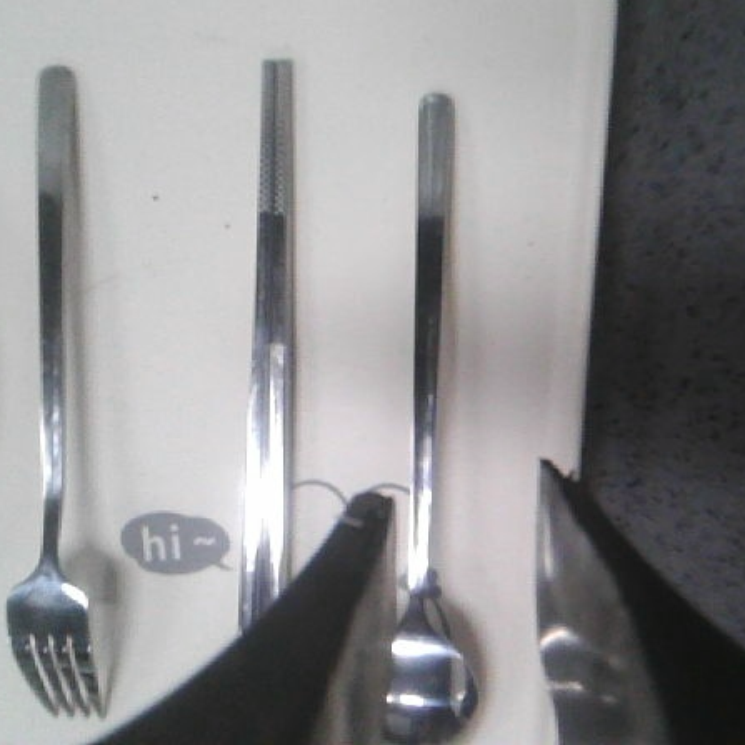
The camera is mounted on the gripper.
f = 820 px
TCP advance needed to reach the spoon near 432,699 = 8 centimetres
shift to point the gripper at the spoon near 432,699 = Left by 1 centimetre / down by 11 centimetres
